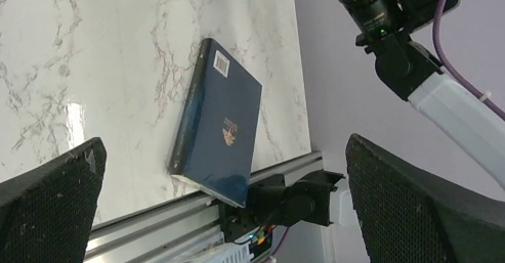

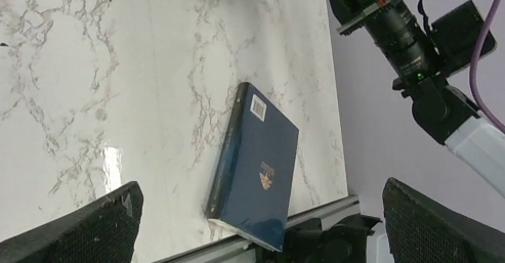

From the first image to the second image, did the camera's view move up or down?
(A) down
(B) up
B
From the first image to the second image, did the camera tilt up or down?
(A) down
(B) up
B
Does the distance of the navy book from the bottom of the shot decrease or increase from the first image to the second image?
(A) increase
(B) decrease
B
